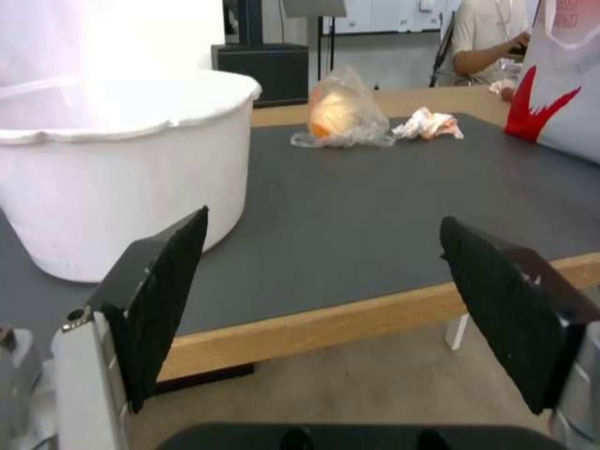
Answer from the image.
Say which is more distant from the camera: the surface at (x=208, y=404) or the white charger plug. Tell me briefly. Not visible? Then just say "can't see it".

can't see it

Need the closer of the crumpled white tissue and the surface at (x=447, y=293) to the camera. Use a full sentence. Not visible? Then just say "can't see it".

Between the crumpled white tissue and the surface at (x=447, y=293), the one closer to the camera is the surface at (x=447, y=293).

